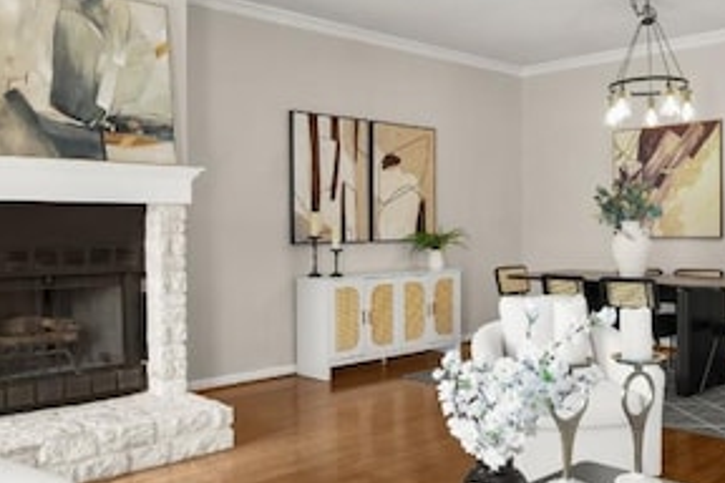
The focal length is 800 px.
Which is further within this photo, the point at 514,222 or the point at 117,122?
the point at 514,222

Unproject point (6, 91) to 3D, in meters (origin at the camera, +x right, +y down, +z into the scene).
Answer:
(-1.80, -0.76, 4.12)

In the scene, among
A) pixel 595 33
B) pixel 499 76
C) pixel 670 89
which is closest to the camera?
pixel 670 89

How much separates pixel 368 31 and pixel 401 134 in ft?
3.16

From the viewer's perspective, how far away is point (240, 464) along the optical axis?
420cm

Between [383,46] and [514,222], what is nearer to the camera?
[383,46]

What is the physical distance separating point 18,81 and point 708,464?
4.03 m

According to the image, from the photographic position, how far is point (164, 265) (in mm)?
4619

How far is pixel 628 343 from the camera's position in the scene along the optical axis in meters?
3.86

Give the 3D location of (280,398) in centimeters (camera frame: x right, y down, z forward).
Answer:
(-56, 110, 564)

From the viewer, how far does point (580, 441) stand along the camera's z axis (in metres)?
3.49

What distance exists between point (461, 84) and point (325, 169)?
2057 millimetres

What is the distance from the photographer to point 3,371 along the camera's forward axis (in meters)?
4.31

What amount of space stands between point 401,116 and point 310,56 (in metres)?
1.15

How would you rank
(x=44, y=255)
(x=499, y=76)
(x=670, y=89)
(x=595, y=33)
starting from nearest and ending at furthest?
(x=44, y=255) → (x=670, y=89) → (x=595, y=33) → (x=499, y=76)

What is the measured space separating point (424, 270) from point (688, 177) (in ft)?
8.49

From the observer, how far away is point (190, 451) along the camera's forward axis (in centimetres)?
429

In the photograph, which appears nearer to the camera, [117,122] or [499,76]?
[117,122]

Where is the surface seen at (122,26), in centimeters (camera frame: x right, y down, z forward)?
(-134, -121, 451)

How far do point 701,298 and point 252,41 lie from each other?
151 inches

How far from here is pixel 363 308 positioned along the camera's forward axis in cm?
652

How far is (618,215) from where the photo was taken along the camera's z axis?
20.1 feet

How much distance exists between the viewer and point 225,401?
5558 millimetres
